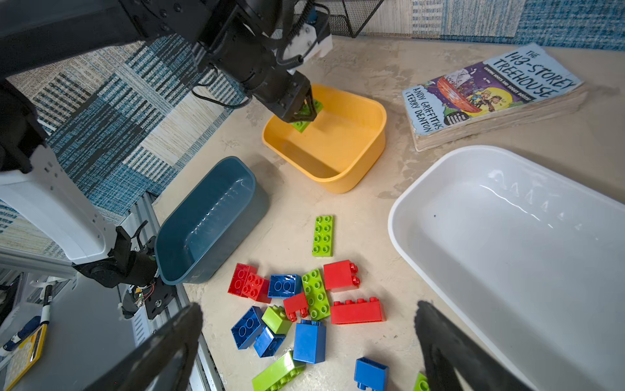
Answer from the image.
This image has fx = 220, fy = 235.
- Tell me how far the end effector's fingertips are from the lime green brick at <274, 318>. I need it in mm. A rough figure will do.
= 258
- Is the red lego at <350, 312> left or right of the gripper, and by how much, in mm? A rough figure will do.
= right 52
- Tell me whether the jaws would still fall short of the red lego at <350, 312> once pushed 280 mm along their axis.
= no
- Say whether the small lime-green lego at <311, 279> is less than 600 mm from the pincer tips.
= yes
